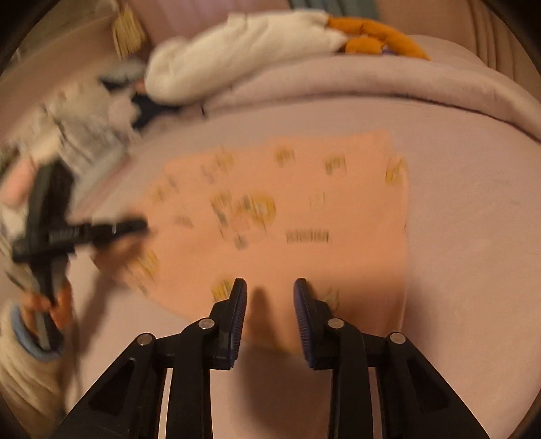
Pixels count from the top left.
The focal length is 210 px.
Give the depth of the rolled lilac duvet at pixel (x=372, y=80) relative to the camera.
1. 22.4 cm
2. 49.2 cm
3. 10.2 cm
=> 1. 22.4 cm
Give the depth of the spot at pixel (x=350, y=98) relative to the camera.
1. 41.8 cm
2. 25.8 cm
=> 2. 25.8 cm
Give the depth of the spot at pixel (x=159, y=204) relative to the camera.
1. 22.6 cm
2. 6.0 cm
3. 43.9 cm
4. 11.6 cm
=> 1. 22.6 cm
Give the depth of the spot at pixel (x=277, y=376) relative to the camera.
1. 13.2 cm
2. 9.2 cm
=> 2. 9.2 cm
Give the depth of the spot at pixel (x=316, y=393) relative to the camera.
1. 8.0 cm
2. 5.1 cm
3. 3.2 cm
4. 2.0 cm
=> 1. 8.0 cm
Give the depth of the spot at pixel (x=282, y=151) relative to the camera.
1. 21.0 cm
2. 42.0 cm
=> 1. 21.0 cm
